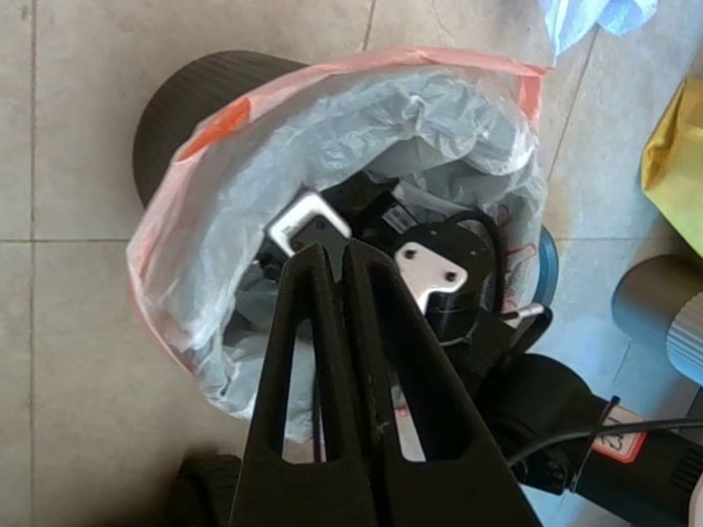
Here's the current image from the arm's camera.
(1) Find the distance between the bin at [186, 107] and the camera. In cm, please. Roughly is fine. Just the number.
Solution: 51
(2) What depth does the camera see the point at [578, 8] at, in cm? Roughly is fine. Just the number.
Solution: 64
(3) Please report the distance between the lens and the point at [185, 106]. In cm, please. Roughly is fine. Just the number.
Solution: 52
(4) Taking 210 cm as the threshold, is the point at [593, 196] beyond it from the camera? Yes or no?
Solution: no
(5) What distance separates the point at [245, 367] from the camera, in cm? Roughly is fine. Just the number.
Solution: 40
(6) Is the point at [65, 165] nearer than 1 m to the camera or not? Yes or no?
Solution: yes
